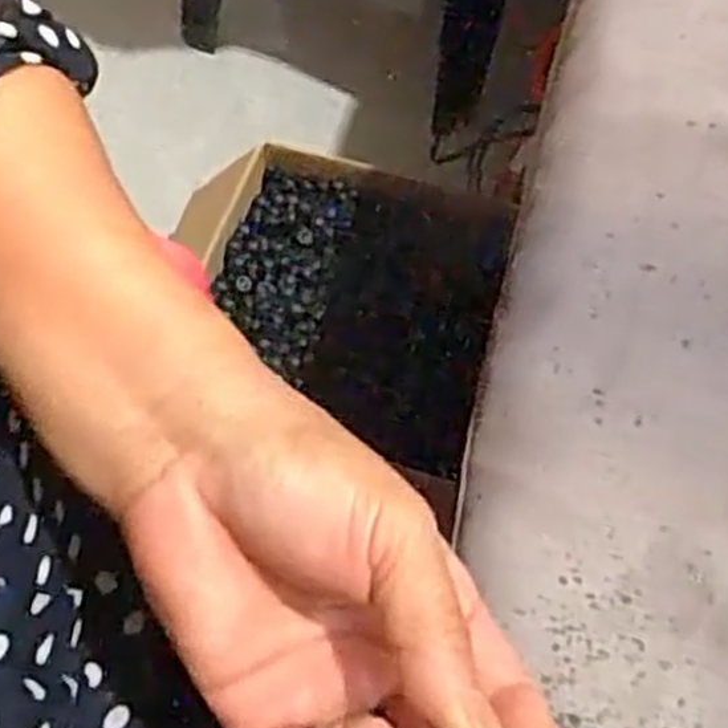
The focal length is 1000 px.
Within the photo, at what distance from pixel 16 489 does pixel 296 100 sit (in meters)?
0.877

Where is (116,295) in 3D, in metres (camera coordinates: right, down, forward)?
(-0.071, -0.020, 0.283)

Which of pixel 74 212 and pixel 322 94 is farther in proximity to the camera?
pixel 322 94

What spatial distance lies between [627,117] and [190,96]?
0.827m

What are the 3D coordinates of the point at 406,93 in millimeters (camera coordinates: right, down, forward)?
(45, -291, 1062)

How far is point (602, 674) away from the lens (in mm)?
318

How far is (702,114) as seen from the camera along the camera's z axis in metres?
0.407

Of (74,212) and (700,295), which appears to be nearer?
(74,212)

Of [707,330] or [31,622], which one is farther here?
[707,330]

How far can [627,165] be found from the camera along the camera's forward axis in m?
0.397

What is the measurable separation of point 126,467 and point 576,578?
148 mm

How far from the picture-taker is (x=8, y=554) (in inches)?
11.78

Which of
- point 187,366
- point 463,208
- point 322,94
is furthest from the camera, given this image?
point 322,94

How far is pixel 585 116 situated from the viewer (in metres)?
0.410

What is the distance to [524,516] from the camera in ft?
1.103

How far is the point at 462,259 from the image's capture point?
0.794 metres

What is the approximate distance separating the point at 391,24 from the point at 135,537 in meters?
0.847

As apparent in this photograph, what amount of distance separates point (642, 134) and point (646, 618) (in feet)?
0.615

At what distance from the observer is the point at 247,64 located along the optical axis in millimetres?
1115

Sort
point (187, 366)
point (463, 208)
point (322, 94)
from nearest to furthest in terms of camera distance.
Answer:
point (187, 366) < point (463, 208) < point (322, 94)

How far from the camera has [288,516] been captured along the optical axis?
0.834 feet

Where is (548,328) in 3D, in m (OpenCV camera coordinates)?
(0.066, -0.014, 0.368)

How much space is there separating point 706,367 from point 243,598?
189 mm
